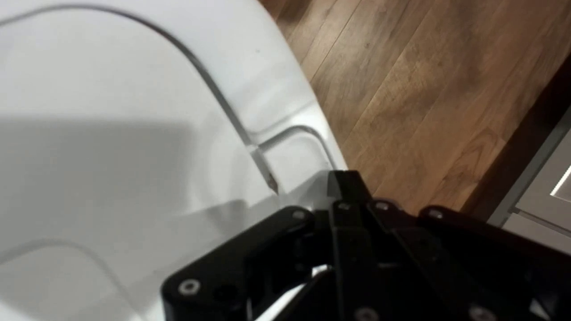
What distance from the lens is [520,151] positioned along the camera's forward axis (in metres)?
0.858

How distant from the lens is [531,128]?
2.849ft

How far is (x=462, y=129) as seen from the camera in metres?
0.864

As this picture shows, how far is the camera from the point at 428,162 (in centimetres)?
86.6

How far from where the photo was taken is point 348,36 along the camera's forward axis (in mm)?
771

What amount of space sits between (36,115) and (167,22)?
2.59 inches

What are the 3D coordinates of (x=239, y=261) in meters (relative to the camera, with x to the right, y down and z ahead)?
(-0.014, 0.029, 0.096)

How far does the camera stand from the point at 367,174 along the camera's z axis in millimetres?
842

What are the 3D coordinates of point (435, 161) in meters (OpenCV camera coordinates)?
(0.393, -0.001, 0.868)

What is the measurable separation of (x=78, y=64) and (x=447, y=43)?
870 mm

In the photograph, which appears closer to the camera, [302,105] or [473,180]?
[302,105]

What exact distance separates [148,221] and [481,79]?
92.3 centimetres

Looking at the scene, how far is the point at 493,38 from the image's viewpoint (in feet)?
2.723

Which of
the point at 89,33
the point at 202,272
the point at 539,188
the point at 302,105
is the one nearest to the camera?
the point at 202,272

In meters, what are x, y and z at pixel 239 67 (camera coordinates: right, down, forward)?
(-0.023, -0.046, 0.160)

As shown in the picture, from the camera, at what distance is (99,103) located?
14.1 cm

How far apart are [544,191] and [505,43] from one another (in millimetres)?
386

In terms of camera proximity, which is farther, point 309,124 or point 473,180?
point 473,180

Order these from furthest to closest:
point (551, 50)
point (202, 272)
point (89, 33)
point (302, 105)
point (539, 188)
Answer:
point (551, 50)
point (539, 188)
point (302, 105)
point (89, 33)
point (202, 272)

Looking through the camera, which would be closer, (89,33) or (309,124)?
(89,33)

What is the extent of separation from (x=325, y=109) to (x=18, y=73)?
69.9 cm

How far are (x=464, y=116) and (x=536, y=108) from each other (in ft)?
0.693

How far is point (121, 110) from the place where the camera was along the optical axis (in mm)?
144
